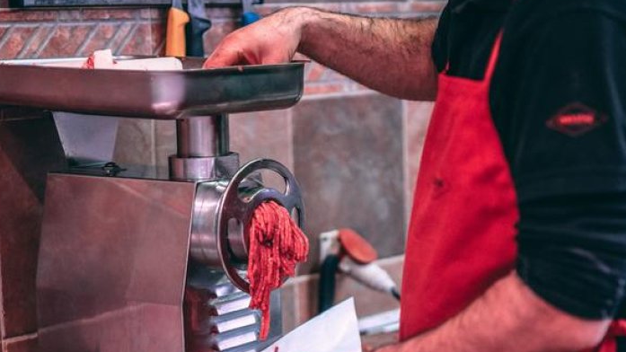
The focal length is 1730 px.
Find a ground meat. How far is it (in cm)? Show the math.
Location: (272, 255)
Edges: (261, 338), (279, 206)
Size in the image = √((279 − 261)² + (338 − 206)²) = 133 px
Actual size ≈ 18.5 cm
Distance from the camera = focal length × actual size / size in the image = 1730 × 18.5 / 133 = 240.6 cm
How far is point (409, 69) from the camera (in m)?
2.348
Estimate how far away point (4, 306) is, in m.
2.660
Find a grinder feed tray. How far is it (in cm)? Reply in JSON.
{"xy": [138, 86], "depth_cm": 226.9}
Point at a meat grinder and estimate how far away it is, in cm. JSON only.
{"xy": [150, 220], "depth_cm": 243.0}
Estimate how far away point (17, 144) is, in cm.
263.3
